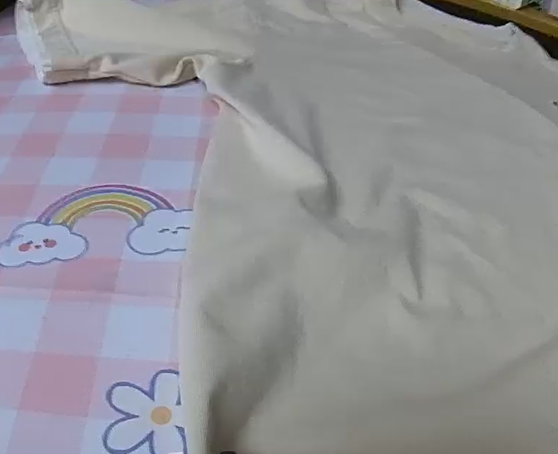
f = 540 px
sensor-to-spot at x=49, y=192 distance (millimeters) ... 254
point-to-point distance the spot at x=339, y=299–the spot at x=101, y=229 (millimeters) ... 110
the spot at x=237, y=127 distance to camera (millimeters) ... 306
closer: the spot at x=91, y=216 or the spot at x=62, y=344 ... spot at x=62, y=344
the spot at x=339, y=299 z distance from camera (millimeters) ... 220
